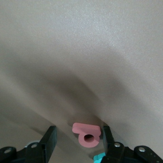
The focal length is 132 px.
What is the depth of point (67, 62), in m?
0.13
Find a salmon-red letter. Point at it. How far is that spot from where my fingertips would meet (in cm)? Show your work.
Where the fingertips would meet: at (79, 132), depth ~ 16.4 cm
Salmon-red letter: at (83, 128), depth ~ 14.4 cm
Forward = object depth - fingertip depth = 14.4 - 16.4 = -2.0 cm
Right of the fingertips ~ 0.6 cm
Down from the fingertips ~ -1.2 cm
Straight-line distance = sqrt(forward**2 + right**2 + down**2) = sqrt((-2.0)**2 + 0.6**2 + (-1.2)**2) = 2.4 cm
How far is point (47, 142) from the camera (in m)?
0.12
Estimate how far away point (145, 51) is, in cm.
13.1
